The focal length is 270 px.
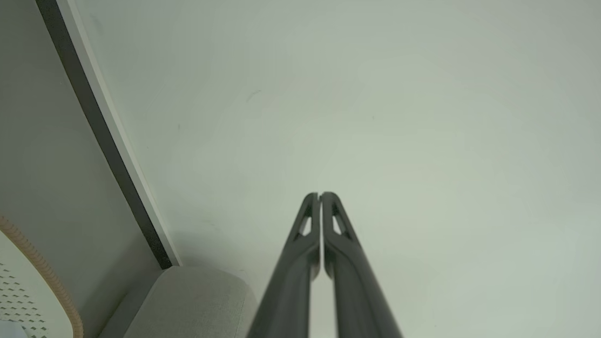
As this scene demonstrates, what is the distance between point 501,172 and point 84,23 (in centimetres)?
87.2

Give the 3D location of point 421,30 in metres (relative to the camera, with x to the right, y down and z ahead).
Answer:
(0.198, -0.227, 0.413)

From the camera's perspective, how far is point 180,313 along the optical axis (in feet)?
1.837

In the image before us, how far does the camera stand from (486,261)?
0.691 m

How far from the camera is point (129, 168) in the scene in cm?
64.4

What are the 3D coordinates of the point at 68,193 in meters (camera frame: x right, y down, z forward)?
(-0.446, 0.046, 0.512)

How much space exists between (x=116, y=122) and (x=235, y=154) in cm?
26.2

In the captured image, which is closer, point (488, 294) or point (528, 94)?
point (528, 94)

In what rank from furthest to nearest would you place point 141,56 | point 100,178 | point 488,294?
point 488,294 > point 100,178 > point 141,56

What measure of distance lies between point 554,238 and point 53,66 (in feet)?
3.784

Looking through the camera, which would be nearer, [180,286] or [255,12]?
[255,12]

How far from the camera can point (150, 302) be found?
576mm

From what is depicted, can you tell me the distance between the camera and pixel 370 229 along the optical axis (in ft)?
2.302

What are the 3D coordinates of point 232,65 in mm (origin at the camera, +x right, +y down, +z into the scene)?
(-124, -189, 479)

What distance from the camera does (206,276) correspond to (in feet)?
2.080

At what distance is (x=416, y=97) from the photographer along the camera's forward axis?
0.480 m

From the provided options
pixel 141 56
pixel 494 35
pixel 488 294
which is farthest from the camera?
pixel 488 294

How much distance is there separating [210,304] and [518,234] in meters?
0.756

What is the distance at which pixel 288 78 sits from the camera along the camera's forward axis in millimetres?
483

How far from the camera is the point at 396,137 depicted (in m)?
0.535

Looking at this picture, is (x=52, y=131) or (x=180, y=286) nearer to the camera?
(x=52, y=131)

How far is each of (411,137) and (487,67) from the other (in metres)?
0.179

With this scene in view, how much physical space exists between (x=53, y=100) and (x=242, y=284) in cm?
53.9
